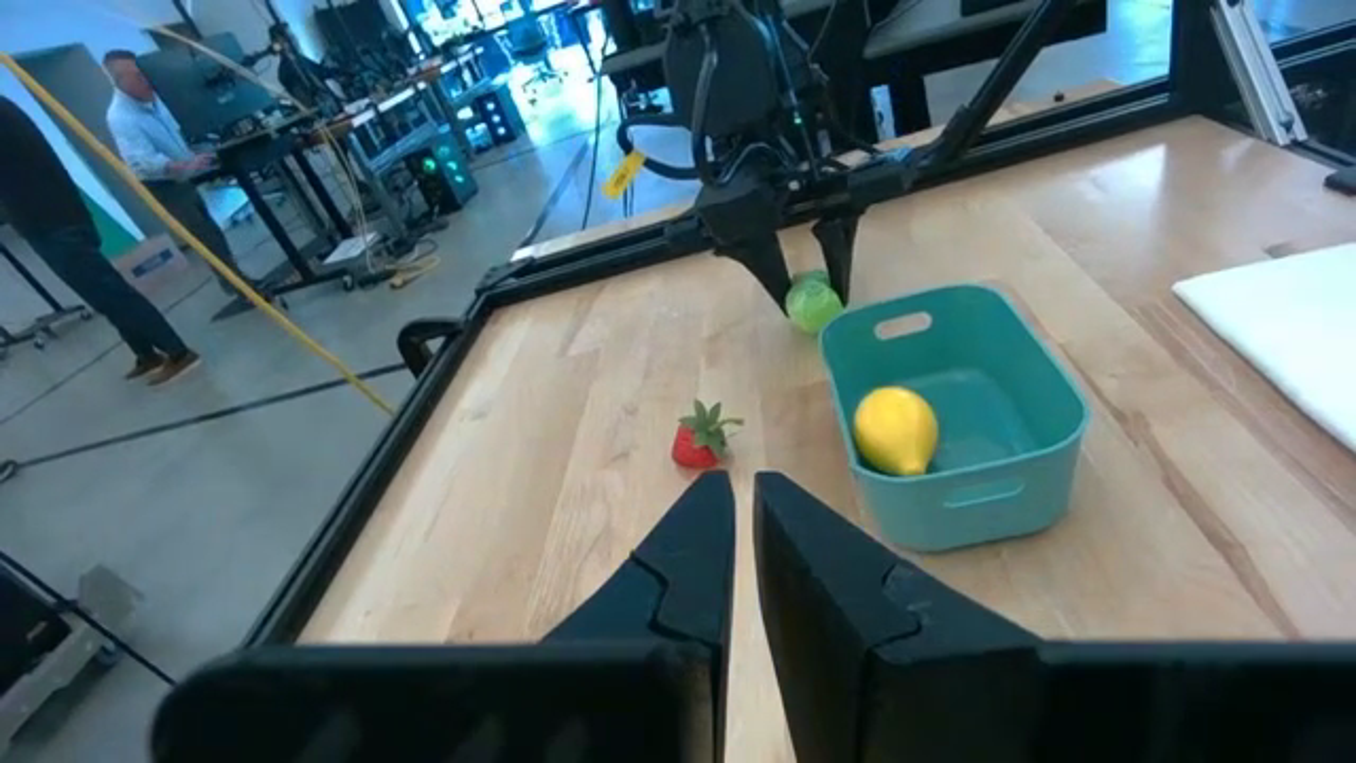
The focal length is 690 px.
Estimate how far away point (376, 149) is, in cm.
414.0
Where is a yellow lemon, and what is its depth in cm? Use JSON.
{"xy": [897, 420], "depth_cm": 35.0}
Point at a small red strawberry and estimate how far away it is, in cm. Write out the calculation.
Position in the image: (700, 441)
Edge pixels: (687, 466), (719, 406)
Size in pixels = √((719 − 687)² + (466 − 406)²) = 68 px
Physical size ≈ 4.2 cm
Depth = focal length × physical size ÷ size in pixels = 690 × 4.2 ÷ 68 = 42.6 cm
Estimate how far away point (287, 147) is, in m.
3.625
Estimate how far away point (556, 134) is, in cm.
529.7
